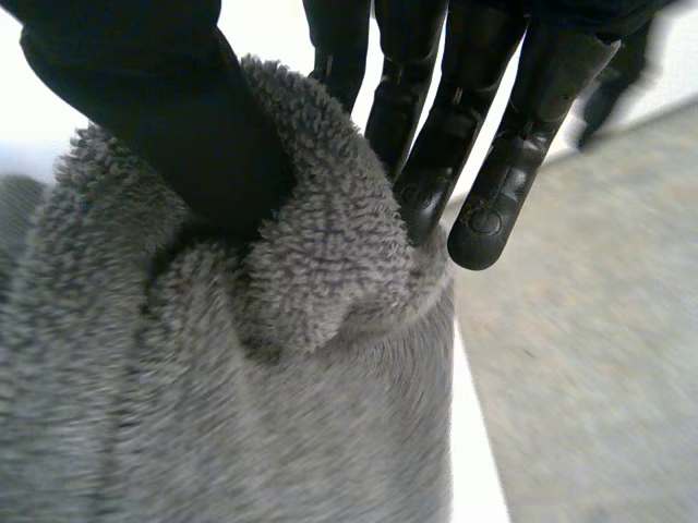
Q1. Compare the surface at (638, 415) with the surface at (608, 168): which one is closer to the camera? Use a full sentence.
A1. Of the two, the surface at (638, 415) and the surface at (608, 168), the one nearest the camera is the surface at (638, 415).

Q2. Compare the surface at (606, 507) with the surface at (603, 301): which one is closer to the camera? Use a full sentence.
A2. Of the two, the surface at (606, 507) and the surface at (603, 301), the one nearest the camera is the surface at (606, 507).

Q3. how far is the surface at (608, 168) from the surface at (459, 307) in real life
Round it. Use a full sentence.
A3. Measured in 3D, the distance from the surface at (459, 307) to the surface at (608, 168) is 37 centimetres.

